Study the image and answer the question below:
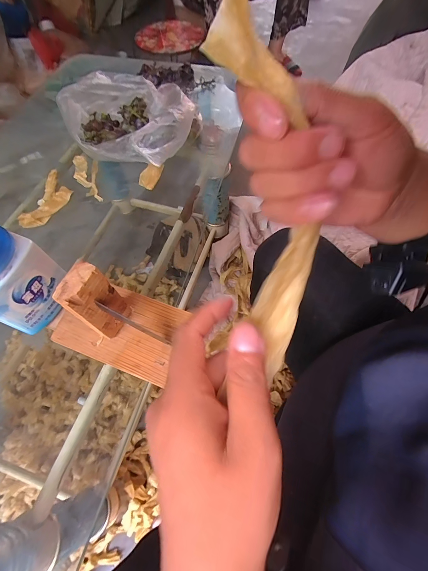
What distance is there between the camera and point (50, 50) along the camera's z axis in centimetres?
129.6

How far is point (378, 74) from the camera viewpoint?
892mm

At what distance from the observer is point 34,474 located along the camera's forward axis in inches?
22.41

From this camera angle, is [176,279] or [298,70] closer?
[176,279]

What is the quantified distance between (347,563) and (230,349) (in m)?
0.143

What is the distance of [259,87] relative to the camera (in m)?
0.128

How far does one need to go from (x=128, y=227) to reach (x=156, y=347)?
777 millimetres

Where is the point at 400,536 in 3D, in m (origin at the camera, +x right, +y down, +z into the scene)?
(0.101, 0.136, 0.148)

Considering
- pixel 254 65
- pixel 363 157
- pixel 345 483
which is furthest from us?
pixel 345 483

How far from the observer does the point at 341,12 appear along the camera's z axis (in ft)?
5.548

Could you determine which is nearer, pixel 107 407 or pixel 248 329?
pixel 248 329

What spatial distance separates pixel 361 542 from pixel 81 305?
0.842ft

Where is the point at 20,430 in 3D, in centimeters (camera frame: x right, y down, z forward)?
(-46.7, 35.0, 65.9)

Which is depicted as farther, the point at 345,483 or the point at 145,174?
the point at 145,174

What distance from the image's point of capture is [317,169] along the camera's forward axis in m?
0.137

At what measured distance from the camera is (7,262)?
26.6 centimetres

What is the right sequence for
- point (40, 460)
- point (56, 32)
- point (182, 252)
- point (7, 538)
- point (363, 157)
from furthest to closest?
point (56, 32) > point (182, 252) > point (40, 460) > point (7, 538) > point (363, 157)

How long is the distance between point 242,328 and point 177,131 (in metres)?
0.421

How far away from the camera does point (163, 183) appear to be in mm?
854

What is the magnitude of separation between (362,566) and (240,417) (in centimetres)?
11.6

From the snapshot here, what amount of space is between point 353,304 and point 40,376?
74.4 cm

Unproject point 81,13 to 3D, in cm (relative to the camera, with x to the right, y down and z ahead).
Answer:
(-77.2, -158.5, 159.0)

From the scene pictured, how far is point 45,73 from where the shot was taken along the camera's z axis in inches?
54.06
